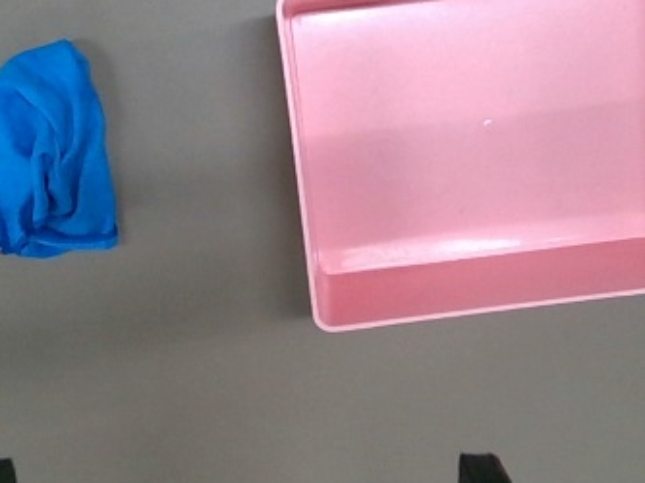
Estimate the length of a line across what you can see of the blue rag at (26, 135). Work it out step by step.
Physical span ≈ 15.8 cm
Endpoints: (12, 59), (50, 256)
Apparent span = sqrt((50 - 12)^2 + (256 - 59)^2) = 201 px
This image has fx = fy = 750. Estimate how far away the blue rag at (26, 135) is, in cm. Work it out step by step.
Depth = focal length * physical span / apparent span = 750 * 15.8 / 201 = 59.0 cm
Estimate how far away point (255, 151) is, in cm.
61.0
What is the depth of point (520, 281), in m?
0.570
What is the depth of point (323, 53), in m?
0.592
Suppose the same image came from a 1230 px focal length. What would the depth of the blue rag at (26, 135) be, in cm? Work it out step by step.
Depth = focal length * physical span / apparent span = 1230 * 15.8 / 201 = 96.7 cm
